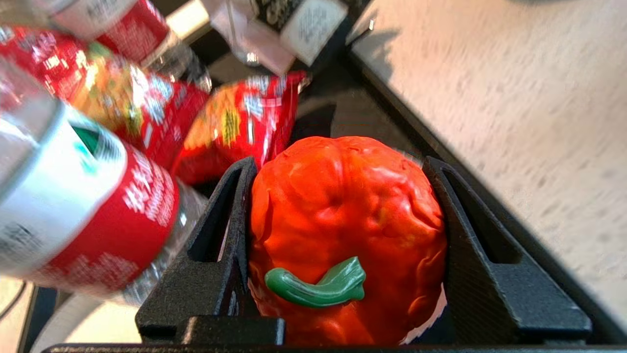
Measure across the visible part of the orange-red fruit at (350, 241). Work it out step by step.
Actual size ≈ 5.3 cm
Edge pixels: (250, 241), (446, 241)
Apparent size = 446 - 250 = 196 px
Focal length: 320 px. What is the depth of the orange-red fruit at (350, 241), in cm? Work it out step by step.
Depth = focal length * actual size / apparent size = 320 * 5.3 / 196 = 8.7 cm
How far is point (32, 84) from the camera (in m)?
0.117
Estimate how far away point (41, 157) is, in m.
0.109
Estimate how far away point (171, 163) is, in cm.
23.4
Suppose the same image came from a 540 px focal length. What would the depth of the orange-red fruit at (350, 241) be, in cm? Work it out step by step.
Depth = focal length * actual size / apparent size = 540 * 5.3 / 196 = 14.6 cm
